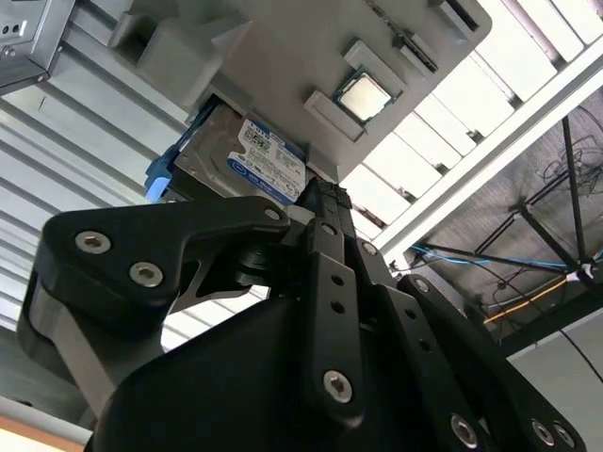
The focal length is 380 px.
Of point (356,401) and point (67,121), point (67,121) is lower.
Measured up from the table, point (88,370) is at 28.3 centimeters.
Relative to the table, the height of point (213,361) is 28.2 centimeters.
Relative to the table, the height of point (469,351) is 26.2 centimeters.
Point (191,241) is 25.2 centimeters above the table.
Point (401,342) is 26.9 centimeters above the table.
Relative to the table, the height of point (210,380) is 28.6 centimeters.
